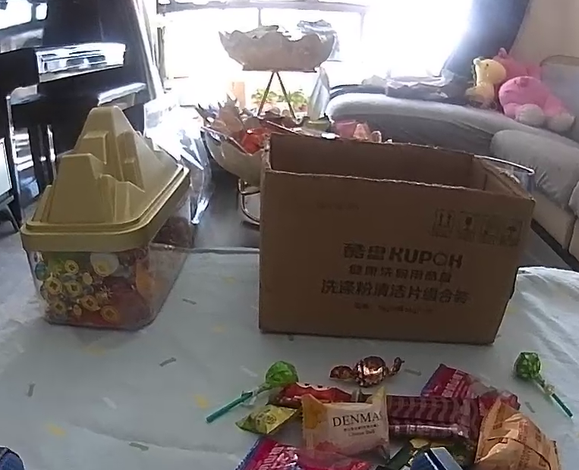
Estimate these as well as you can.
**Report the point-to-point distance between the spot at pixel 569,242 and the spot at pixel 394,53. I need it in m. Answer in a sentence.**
Taking depth into account, the spot at pixel 569,242 and the spot at pixel 394,53 are 3.20 m apart.

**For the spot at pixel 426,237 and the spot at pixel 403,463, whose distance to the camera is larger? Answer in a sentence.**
From the camera's viewpoint, the farther of the spot at pixel 426,237 and the spot at pixel 403,463 is the spot at pixel 426,237.

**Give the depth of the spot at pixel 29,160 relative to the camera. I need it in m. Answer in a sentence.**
The spot at pixel 29,160 lies at roughly 1.98 m from the camera.

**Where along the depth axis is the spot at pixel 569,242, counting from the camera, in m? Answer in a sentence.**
Looking through the camera, the spot at pixel 569,242 is about 1.36 m away.

